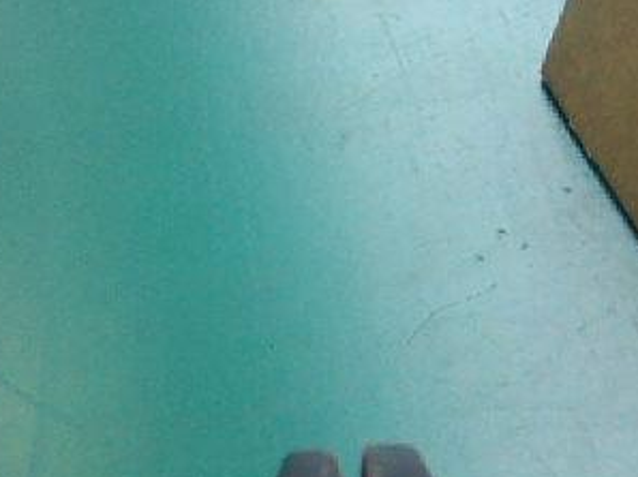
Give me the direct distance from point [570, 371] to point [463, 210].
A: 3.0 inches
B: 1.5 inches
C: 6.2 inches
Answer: A
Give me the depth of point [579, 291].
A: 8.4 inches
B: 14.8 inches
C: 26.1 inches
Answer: B
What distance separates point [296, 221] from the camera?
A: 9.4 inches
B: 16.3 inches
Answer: B
